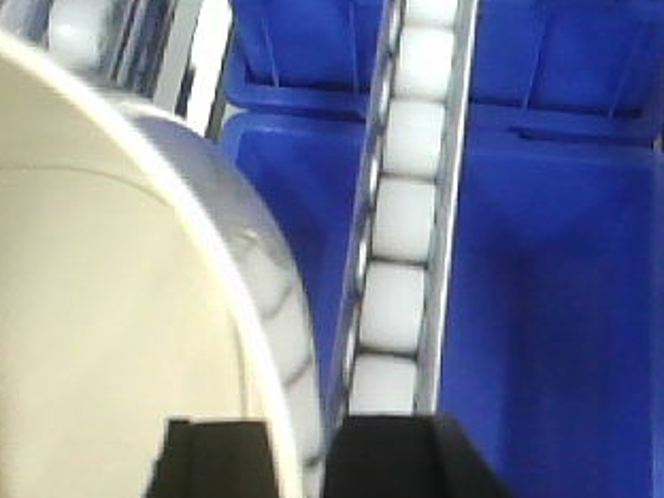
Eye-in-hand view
[request] Tell me the distance from the viewpoint to the spot at (x=562, y=133).
[reply] 85.9 cm
[request] Tell me the distance from the viewpoint to the spot at (x=358, y=445).
[reply] 10.8 cm
[request] Tell me the distance from the viewpoint to the spot at (x=333, y=426).
[reply] 39.6 cm
